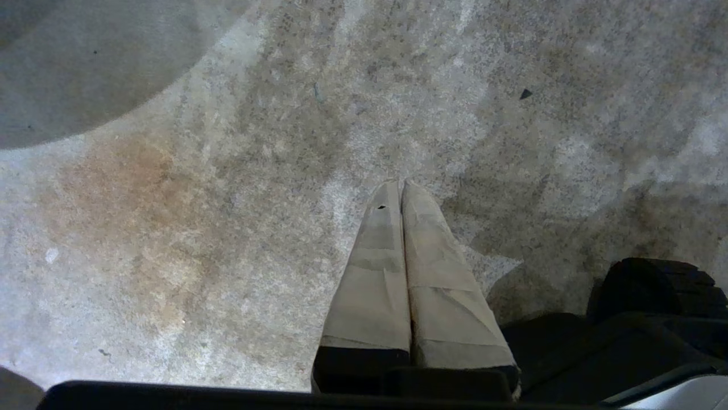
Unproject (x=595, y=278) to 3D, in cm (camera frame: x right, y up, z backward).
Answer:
(30.9, -9.2, -48.8)

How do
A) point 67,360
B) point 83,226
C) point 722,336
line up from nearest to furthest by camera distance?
point 722,336 → point 83,226 → point 67,360

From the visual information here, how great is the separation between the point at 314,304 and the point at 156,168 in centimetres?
27.7

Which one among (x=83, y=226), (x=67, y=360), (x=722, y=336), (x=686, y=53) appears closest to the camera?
(x=722, y=336)

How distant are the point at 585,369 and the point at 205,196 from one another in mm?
458

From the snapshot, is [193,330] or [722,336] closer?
[722,336]

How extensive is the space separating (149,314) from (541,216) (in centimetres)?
56.9

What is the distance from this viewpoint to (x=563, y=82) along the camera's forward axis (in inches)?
16.55

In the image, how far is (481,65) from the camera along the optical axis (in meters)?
0.419

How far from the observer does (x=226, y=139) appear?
1.504 ft

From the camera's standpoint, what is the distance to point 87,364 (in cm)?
57.3

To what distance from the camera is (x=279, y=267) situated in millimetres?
506

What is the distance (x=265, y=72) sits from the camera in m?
0.433

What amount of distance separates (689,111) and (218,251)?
0.609 metres

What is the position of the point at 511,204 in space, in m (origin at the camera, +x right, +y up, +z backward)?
(0.186, 0.006, -0.465)

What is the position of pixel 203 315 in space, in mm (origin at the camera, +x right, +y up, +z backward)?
(-236, -155, -535)

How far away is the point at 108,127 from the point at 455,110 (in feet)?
1.427

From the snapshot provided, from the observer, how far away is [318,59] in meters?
0.426

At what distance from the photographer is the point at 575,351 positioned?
320mm

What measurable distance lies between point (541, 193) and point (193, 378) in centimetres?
57.4

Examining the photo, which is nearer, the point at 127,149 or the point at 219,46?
the point at 219,46

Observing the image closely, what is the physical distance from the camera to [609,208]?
1.508 feet

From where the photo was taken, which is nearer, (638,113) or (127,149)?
(638,113)
